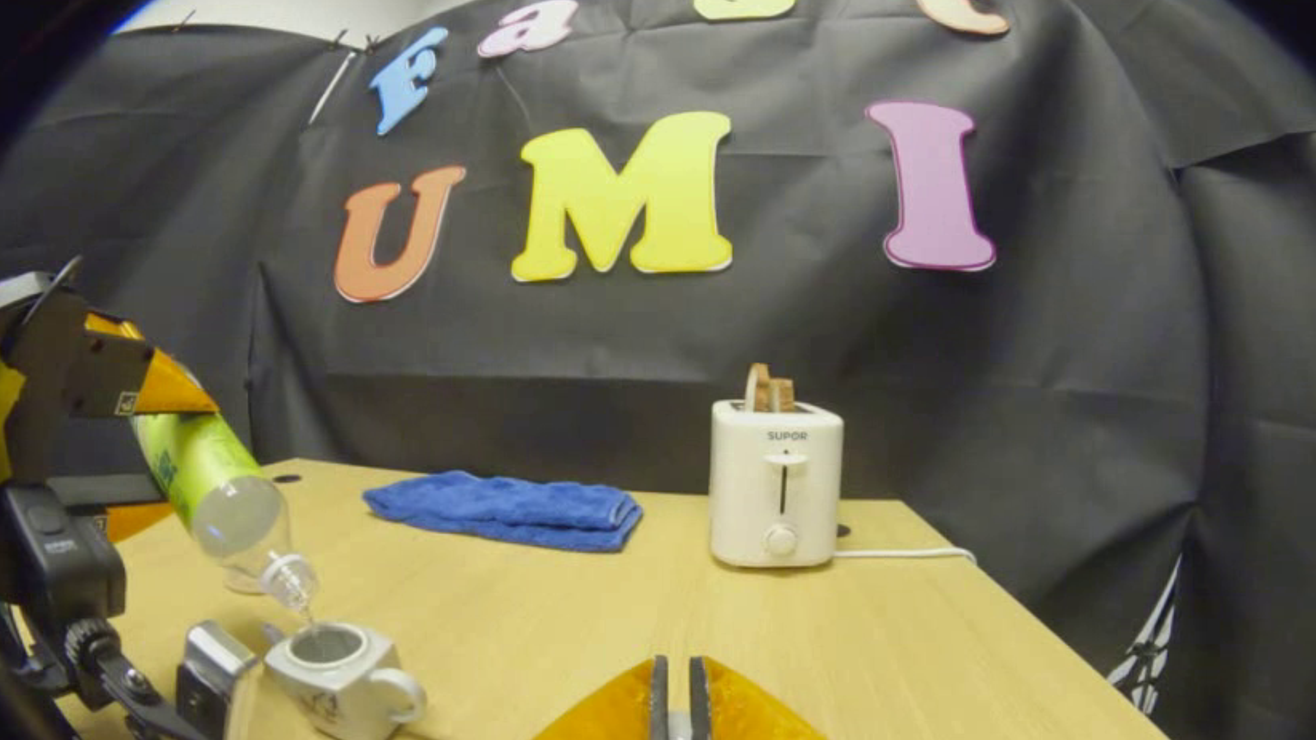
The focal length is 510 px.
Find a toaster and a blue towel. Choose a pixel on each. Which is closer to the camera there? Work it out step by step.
Toaster: at (771, 445), depth: about 45.0 cm
Blue towel: at (573, 517), depth: about 54.9 cm
Depths: 45.0 < 54.9
Closer: toaster
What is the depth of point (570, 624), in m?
0.360
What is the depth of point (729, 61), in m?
0.609
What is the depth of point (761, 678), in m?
0.285
